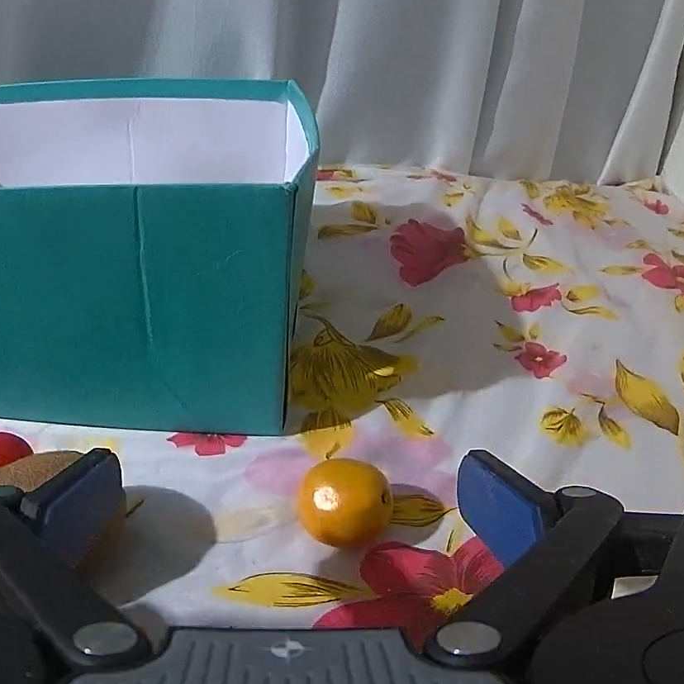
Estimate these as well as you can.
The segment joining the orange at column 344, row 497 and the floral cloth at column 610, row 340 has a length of twenty-two centimetres.
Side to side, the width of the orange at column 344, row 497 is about three centimetres.
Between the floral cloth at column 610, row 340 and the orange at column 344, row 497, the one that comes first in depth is the orange.
